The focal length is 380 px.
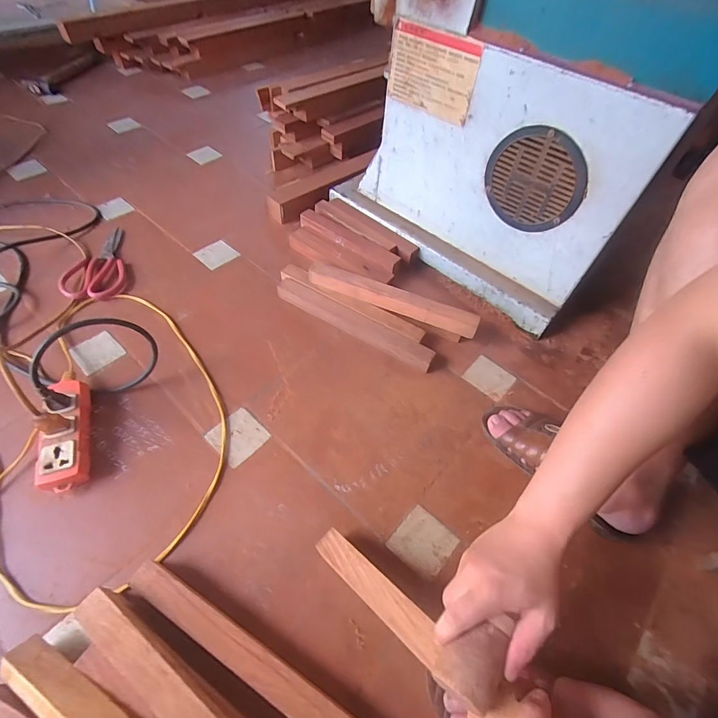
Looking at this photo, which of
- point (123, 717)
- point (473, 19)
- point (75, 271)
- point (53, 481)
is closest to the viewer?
point (123, 717)

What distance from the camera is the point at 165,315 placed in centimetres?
73.7

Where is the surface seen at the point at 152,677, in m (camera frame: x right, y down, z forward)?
(-0.206, 0.317, 0.381)

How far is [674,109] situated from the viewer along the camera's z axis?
18.41 inches

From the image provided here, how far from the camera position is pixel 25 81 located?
129.5 centimetres

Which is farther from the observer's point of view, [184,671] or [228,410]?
[228,410]

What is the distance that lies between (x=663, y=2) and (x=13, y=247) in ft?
4.007

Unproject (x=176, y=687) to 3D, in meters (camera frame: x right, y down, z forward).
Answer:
(-0.180, 0.324, 0.378)

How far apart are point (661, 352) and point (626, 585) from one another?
14.74 inches

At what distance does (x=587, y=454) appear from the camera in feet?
1.153

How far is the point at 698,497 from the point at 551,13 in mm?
798

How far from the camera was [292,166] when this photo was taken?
110.6 cm

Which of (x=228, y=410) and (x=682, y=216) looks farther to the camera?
(x=228, y=410)

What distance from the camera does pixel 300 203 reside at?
3.019 feet

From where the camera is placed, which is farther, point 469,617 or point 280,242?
point 280,242

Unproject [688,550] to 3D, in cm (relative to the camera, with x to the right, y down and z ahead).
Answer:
(46.8, 27.2, 54.5)

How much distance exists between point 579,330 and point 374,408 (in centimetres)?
47.6

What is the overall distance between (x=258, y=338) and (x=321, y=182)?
0.565m

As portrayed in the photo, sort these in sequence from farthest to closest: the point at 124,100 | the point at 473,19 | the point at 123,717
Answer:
1. the point at 124,100
2. the point at 473,19
3. the point at 123,717

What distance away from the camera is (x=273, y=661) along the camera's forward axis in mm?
421

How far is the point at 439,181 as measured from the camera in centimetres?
76.6

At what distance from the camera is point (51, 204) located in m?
0.916

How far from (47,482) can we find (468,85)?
2.849ft
